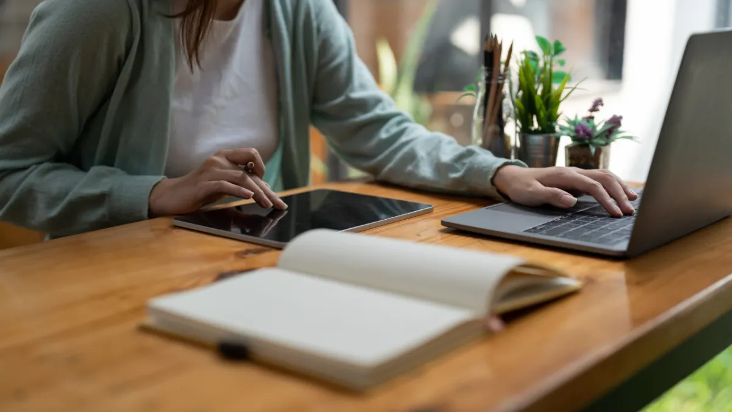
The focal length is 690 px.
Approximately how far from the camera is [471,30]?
2.53 meters

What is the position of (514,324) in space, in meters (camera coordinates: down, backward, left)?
(0.09, -0.54, -0.12)

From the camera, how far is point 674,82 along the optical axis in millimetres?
652

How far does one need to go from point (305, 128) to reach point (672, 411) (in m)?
0.85

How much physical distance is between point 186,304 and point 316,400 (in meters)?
0.16

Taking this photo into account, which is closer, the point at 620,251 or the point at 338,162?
the point at 620,251

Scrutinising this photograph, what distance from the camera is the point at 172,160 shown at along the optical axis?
122 cm

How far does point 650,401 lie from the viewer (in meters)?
0.58

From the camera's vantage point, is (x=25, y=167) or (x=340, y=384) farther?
(x=25, y=167)

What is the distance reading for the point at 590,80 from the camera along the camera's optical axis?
2.00m

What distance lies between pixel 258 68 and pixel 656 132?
3.59 ft

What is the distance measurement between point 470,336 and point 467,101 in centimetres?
181

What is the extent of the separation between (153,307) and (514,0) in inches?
79.7

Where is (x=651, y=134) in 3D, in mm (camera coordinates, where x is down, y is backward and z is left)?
(-194, -1871, -774)

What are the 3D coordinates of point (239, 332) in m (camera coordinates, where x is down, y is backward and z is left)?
(0.09, -0.48, 0.09)

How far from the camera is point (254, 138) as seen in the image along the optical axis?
4.39 ft

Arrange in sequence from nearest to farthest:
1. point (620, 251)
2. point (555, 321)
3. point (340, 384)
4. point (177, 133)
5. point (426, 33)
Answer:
point (340, 384), point (555, 321), point (620, 251), point (177, 133), point (426, 33)

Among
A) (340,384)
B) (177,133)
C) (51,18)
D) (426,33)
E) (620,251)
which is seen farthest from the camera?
(426,33)

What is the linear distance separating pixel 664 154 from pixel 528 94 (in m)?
0.57

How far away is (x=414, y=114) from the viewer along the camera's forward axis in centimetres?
278

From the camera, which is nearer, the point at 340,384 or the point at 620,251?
the point at 340,384

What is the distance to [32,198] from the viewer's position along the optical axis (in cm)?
104

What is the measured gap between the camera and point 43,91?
1021 millimetres
